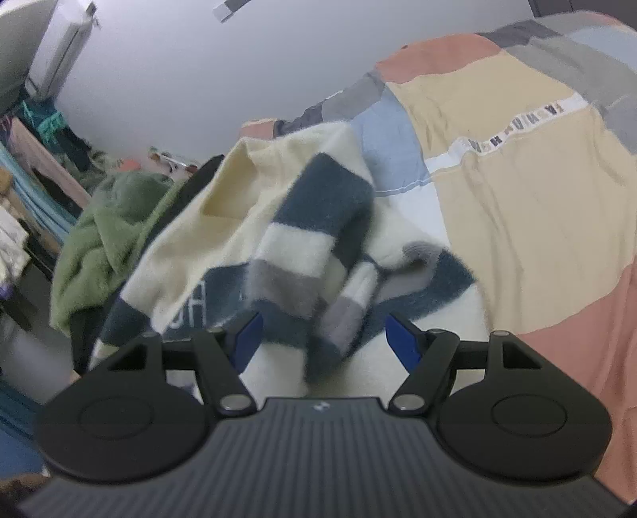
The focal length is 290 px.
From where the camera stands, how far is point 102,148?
1835mm

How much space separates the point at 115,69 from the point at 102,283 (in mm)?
1855

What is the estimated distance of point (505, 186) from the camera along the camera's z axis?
23.2cm

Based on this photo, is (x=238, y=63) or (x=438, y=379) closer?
(x=438, y=379)

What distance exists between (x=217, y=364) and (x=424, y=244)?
188 mm

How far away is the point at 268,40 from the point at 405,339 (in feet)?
5.983

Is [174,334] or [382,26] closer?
[174,334]

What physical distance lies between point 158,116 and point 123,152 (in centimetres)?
50.9

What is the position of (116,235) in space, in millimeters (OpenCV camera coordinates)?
(-517, -27, 604)

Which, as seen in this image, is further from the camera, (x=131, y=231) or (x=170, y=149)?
(x=170, y=149)

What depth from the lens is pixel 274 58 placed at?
4.843ft

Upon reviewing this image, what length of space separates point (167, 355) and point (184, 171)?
6.818 ft

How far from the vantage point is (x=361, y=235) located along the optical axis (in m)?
0.250

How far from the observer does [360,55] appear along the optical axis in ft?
4.754

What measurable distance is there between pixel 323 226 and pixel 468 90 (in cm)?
33.4

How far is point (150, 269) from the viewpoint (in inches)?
17.32

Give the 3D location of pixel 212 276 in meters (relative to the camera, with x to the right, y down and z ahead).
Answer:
(-0.141, 0.038, 0.356)

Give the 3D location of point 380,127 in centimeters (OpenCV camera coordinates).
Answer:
(9.3, -19.3, 44.4)

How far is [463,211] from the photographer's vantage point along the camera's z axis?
0.784ft

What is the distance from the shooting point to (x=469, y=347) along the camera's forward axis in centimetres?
8.1

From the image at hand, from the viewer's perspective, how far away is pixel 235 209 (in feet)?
1.485

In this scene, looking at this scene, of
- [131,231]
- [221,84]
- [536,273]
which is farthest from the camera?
[221,84]

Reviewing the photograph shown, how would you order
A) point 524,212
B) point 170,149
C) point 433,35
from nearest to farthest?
point 524,212, point 433,35, point 170,149
